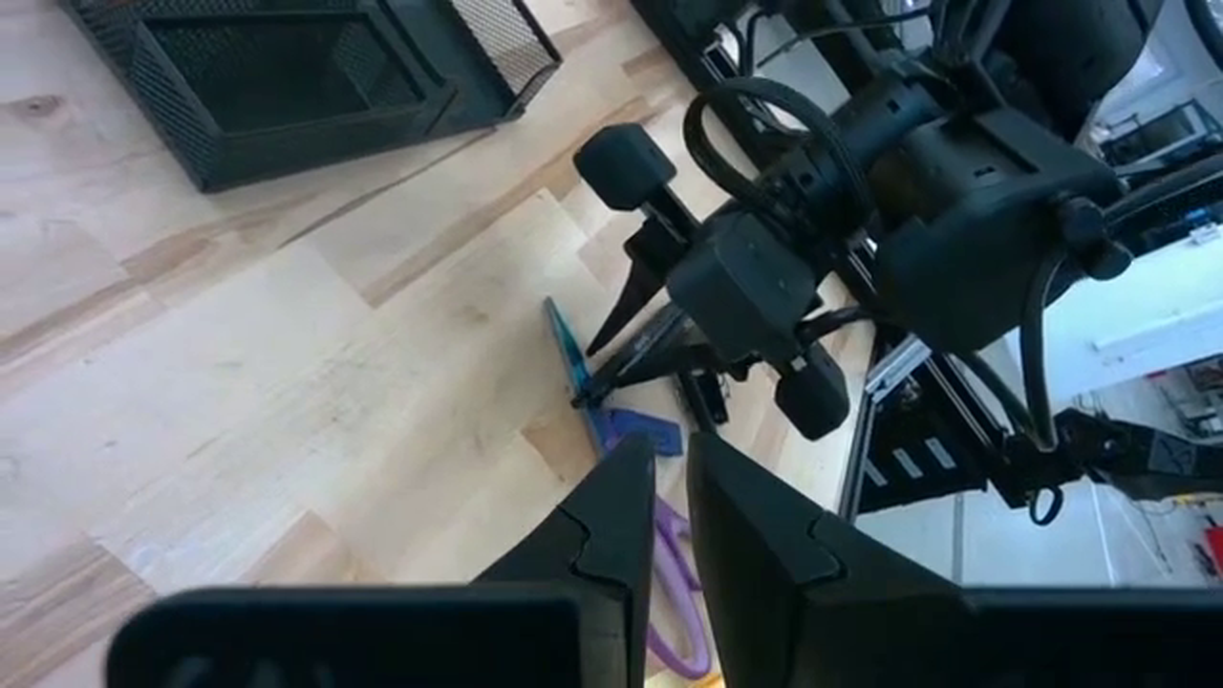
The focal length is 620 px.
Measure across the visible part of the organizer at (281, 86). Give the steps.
True span ≈ 20.5 cm
Edges: (134, 95), (534, 95)
Span in pixels = 534 − 134 = 400 px
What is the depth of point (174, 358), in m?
0.219
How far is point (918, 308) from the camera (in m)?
0.221
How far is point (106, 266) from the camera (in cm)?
21.6
